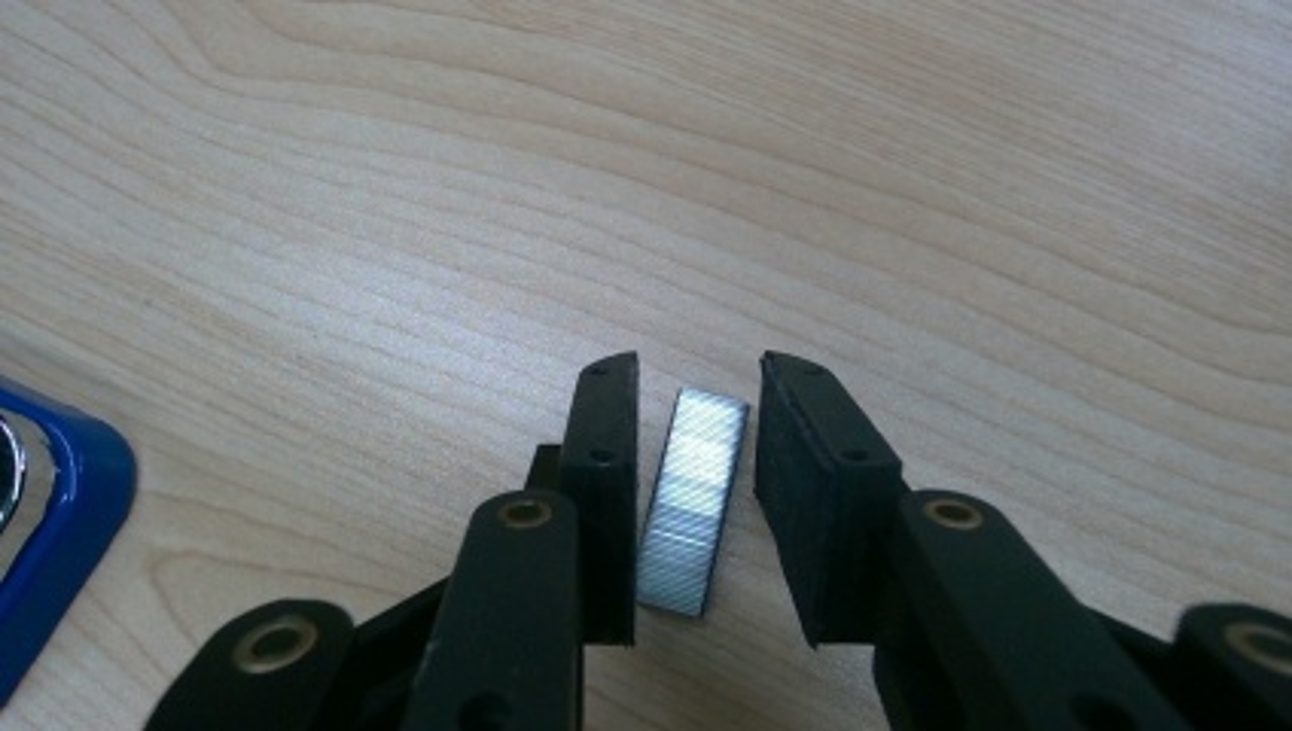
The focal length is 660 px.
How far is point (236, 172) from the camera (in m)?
0.139
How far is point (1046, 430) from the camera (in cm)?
11.5
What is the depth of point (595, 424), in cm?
8.0
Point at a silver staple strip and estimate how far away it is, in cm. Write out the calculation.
Pixel: (705, 434)
Endpoints: (666, 607), (712, 396)
Apparent size = √((712 - 666)² + (607 - 396)²) = 216 px
Physical size ≈ 3.4 cm
Depth = focal length × physical size / apparent size = 660 × 3.4 / 216 = 10.4 cm
